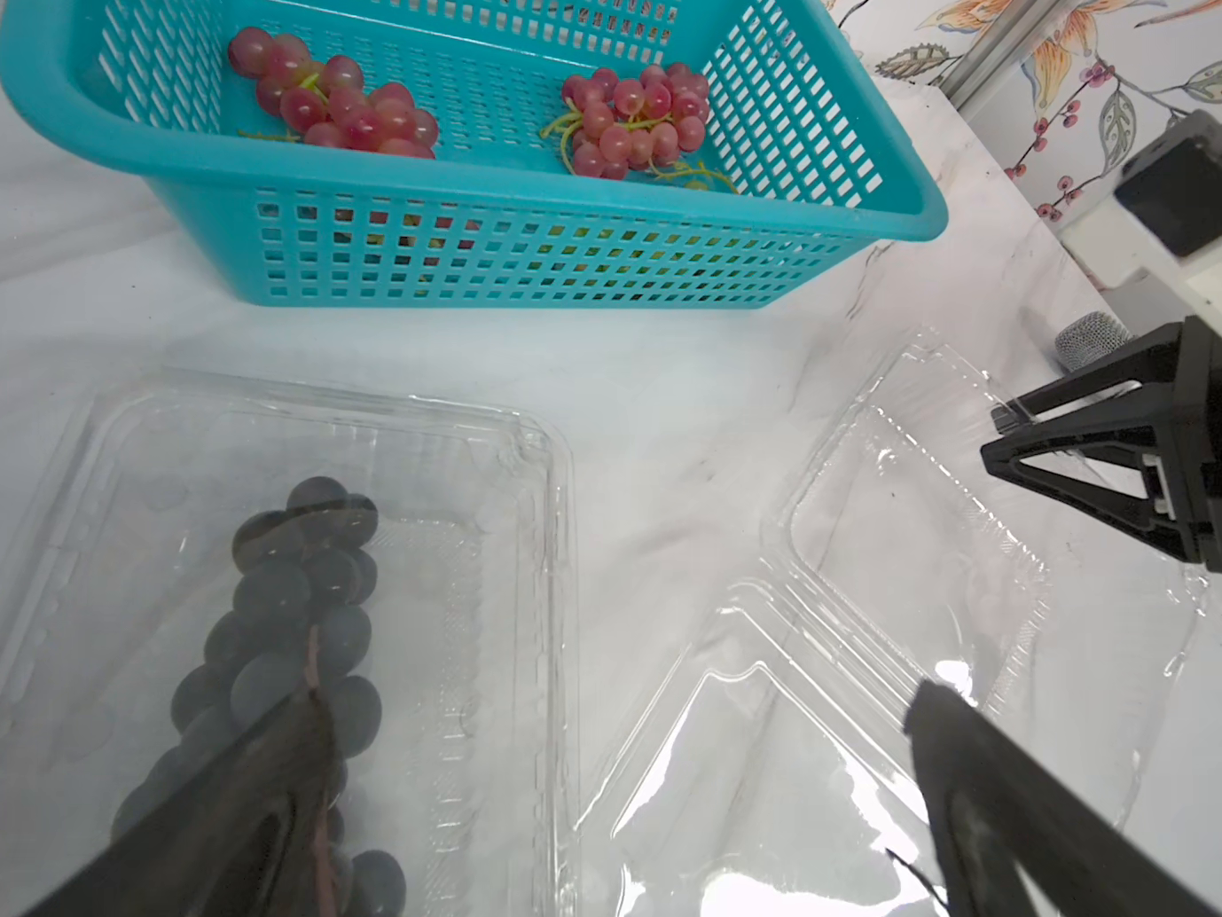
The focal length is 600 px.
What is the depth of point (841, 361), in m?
0.373
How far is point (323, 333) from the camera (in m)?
0.249
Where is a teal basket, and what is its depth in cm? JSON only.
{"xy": [516, 254], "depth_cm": 23.8}
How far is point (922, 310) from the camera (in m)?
0.437
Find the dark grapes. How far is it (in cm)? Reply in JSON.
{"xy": [307, 603], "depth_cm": 16.3}
